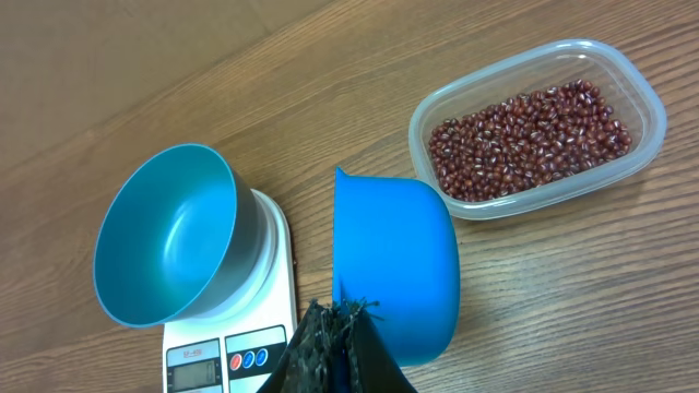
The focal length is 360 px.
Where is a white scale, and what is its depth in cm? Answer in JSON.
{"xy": [224, 345], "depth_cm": 33.7}
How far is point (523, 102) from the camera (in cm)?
28.9
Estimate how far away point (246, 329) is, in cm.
33.4
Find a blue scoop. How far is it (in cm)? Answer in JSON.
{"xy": [416, 305], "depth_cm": 10.2}
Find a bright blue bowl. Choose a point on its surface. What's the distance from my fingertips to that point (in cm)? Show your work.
Where the fingertips would meet: at (345, 325), depth ≈ 9.5 cm
Bright blue bowl: at (173, 266), depth ≈ 37.4 cm
Ahead = object depth - fingertip depth = 37.4 - 9.5 = 27.9 cm
Right of the fingertips ≈ -18.4 cm
Down from the fingertips ≈ 4.1 cm
Straight-line distance = √(ahead² + right² + down²) = √(27.9² + (-18.4)² + 4.1²) = 33.7 cm
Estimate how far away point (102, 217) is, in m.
0.521
